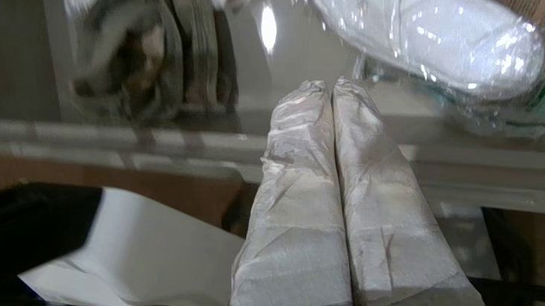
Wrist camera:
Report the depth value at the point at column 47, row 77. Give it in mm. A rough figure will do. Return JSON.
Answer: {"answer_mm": 891}
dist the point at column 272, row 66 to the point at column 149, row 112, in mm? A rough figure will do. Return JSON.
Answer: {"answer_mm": 187}
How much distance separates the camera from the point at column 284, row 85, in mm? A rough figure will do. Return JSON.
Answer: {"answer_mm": 672}
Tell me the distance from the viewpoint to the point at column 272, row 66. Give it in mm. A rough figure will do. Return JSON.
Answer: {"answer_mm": 683}
